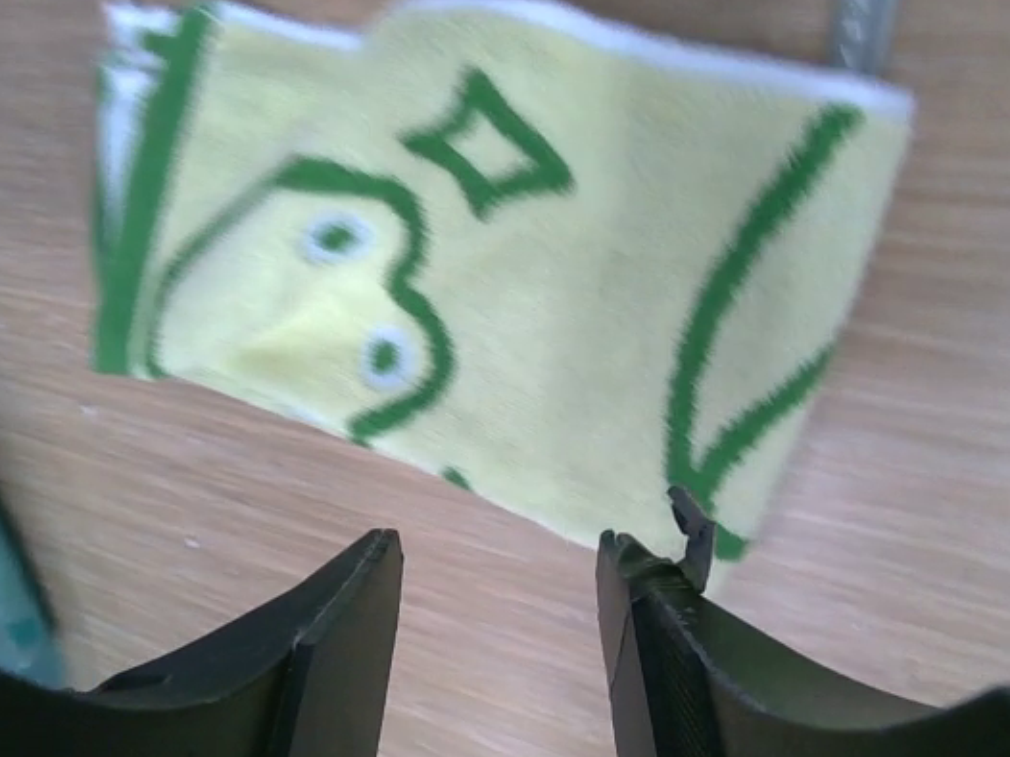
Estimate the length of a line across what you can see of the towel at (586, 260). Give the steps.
Real span ~ 16.6 cm
Edge pixels: (277, 148), (832, 350)
Span in pixels = sqrt((832 - 277)**2 + (350 - 148)**2) = 591 px
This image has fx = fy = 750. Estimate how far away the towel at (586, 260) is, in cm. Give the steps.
Distance from the camera = focal length * real span / span in pixels = 750 * 16.6 / 591 = 21.1 cm
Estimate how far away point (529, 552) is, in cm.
25.8
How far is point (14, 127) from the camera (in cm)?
29.5
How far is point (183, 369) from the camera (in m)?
0.251
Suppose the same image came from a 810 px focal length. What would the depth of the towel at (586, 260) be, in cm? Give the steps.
Distance from the camera = focal length * real span / span in pixels = 810 * 16.6 / 591 = 22.8 cm
